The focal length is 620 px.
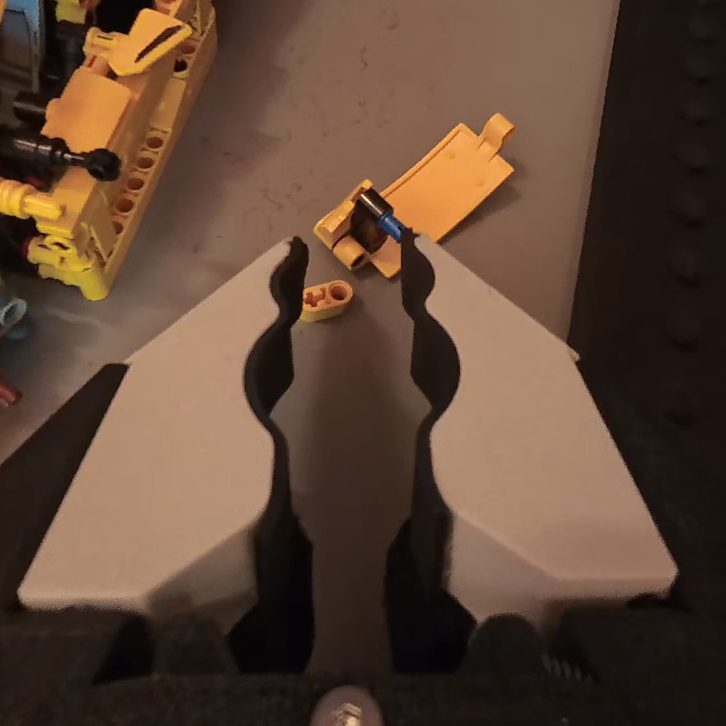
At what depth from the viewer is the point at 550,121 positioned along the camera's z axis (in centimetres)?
21.8

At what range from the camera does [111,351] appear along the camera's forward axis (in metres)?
0.164

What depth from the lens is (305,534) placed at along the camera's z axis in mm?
156

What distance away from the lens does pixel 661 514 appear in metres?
0.074

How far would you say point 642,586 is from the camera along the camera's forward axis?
0.220ft

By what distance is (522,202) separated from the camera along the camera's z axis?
0.667ft
